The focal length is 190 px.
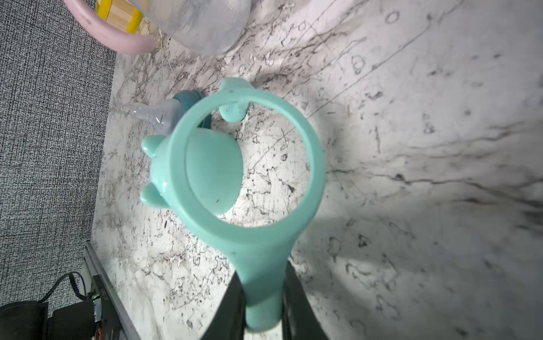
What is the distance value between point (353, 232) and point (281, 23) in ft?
0.458

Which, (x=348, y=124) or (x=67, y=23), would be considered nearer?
(x=348, y=124)

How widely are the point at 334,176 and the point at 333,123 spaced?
27 millimetres

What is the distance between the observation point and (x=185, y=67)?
24.4 cm

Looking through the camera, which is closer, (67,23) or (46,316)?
(46,316)

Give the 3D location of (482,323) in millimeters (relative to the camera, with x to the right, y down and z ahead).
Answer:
(73, 50, 64)

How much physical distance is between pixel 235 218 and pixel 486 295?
0.422ft

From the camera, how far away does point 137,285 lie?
0.267 meters

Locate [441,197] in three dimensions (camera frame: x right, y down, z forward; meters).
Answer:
(0.069, 0.012, 0.074)

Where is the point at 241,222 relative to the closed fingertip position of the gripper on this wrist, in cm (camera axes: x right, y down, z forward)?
(-1.8, -1.0, 4.8)

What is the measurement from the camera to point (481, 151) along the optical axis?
0.068 meters

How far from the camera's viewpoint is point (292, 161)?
0.395ft

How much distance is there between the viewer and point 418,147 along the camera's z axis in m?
0.080

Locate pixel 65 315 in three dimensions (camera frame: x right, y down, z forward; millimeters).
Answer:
(-329, 233, 314)

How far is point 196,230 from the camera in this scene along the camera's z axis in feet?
0.197

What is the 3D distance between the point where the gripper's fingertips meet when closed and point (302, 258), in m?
0.025

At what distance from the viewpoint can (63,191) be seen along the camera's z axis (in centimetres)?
54.6

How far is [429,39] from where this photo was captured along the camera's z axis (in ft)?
0.268

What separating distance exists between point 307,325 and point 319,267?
0.043 meters

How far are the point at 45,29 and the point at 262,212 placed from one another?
2.676ft

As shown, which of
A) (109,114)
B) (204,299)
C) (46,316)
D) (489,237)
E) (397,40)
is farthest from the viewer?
(109,114)

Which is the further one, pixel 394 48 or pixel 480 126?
pixel 394 48

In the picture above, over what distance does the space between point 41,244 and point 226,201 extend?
707 millimetres

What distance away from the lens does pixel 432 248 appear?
2.90 inches

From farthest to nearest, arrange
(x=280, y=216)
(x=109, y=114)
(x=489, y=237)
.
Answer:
(x=109, y=114), (x=280, y=216), (x=489, y=237)

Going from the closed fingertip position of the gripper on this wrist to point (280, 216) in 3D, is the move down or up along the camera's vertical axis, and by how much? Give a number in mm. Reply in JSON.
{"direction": "up", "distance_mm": 20}

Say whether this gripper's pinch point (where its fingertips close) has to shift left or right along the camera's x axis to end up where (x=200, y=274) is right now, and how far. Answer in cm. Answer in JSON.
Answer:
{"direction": "left", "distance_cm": 5.8}
